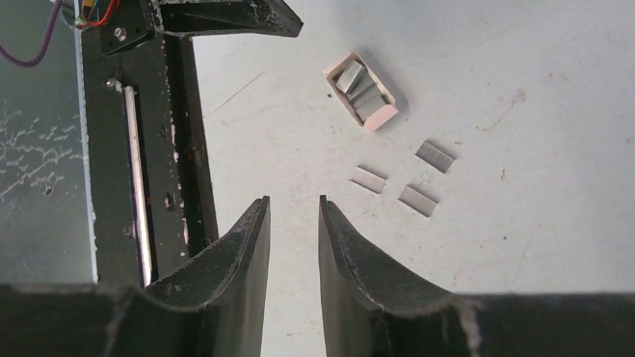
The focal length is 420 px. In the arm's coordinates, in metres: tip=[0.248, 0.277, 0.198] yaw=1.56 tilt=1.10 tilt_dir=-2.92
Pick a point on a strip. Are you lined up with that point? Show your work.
Strip: at (411, 197)
Where the gripper would land if lowered vertically: (393, 218)
Gap right in the image ≈ 0.015 m
Gap up in the image ≈ 0.016 m
Image right, in the arm's axes = (cos(yaw), sin(yaw)) = (cos(1.56), sin(1.56)) = (0.011, 1.000)
Image up, in the arm's axes = (-sin(yaw), cos(yaw)) = (-1.000, 0.011)
Move = gap right × image right + gap up × image up = 0.015 × (0.011, 1.000) + 0.016 × (-1.000, 0.011) = (-0.016, 0.015) m
Goal = tip + move = (0.248, 0.277) + (-0.016, 0.015) = (0.232, 0.292) m
Length of the move = √((-0.016)² + 0.015²) = 0.022 m
Lined up (within 0.02 m)? 0.022 ≥ 0.02, so no
